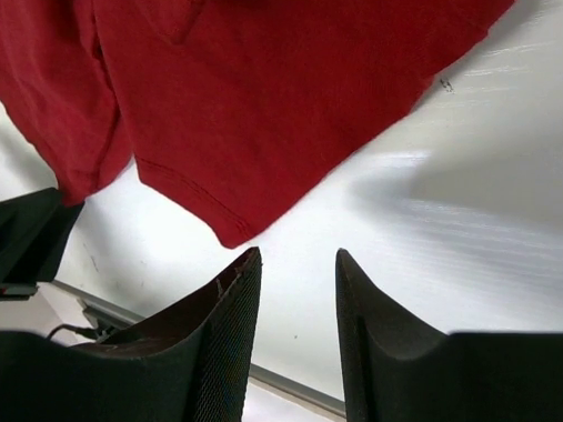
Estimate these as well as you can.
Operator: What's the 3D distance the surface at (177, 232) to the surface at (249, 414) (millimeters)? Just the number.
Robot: 203
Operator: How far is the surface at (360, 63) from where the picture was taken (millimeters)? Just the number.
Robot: 132
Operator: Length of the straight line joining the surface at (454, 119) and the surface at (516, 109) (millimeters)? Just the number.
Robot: 18
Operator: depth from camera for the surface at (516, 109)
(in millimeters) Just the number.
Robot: 112
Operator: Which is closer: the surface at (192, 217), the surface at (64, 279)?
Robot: surface at (192, 217)
